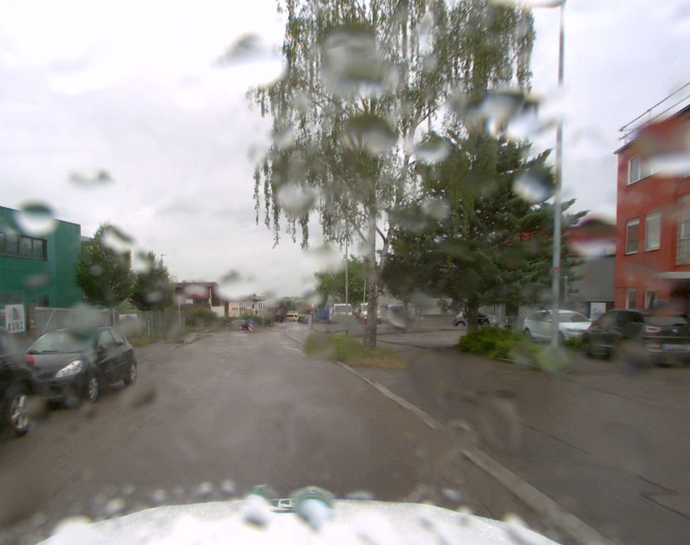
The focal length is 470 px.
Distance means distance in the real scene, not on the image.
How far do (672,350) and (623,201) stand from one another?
596 inches

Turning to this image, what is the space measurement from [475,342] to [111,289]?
1052 inches

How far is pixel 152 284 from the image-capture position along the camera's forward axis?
41.9m

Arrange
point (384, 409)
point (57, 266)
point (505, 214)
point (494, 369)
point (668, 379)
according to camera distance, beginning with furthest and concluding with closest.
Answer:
point (57, 266), point (505, 214), point (494, 369), point (668, 379), point (384, 409)

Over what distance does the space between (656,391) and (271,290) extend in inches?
1827

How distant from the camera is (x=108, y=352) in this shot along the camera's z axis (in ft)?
29.0

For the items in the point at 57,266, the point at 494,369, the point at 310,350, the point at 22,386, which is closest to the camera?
the point at 22,386

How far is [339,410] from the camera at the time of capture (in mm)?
7651

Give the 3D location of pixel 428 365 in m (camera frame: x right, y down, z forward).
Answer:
(2.24, 2.57, 13.23)

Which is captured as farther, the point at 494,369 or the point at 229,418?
the point at 494,369

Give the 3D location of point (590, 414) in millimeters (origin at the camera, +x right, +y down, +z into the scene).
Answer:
(3461, 2049, 7066)

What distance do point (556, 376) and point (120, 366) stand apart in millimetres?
9571

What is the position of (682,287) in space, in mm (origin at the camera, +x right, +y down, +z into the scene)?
(13859, 777, 21691)

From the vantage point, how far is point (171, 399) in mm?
8470

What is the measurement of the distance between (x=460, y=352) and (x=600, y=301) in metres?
17.7

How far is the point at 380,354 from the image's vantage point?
15158 mm

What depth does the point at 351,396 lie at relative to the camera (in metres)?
9.09

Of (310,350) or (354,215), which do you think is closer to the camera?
(354,215)

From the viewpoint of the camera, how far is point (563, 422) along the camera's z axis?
6480 millimetres

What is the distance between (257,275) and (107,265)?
22.6 m

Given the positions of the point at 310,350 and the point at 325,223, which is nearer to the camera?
the point at 325,223

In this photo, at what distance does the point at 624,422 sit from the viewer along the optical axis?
21.4ft

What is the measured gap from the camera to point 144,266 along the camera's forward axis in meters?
42.8
